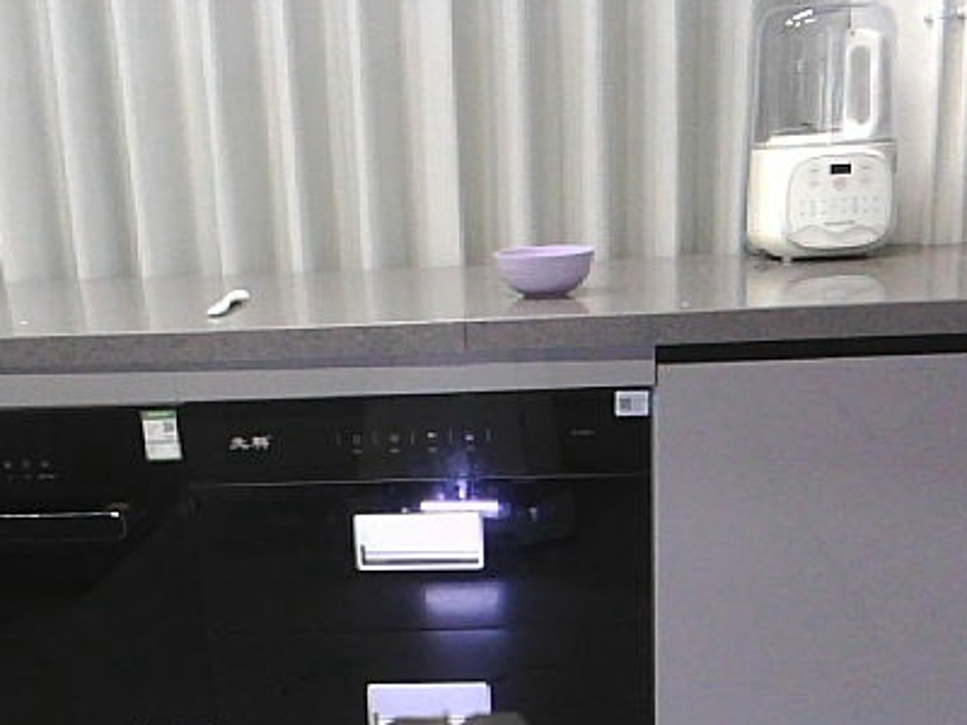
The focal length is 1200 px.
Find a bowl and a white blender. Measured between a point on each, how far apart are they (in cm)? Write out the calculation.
Bowl: at (547, 269), depth ~ 151.9 cm
White blender: at (823, 155), depth ~ 171.9 cm
Offset in the image plane ~ 45.3 cm
Depth offset = 171.9 - 151.9 = 20.0 cm
Total distance = sqrt(offset in the image plane**2 + depth offset**2) = sqrt(45.3**2 + 20.0**2) = 49.5 cm
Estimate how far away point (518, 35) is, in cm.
189.4
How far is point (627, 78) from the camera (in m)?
1.935
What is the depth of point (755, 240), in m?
1.855
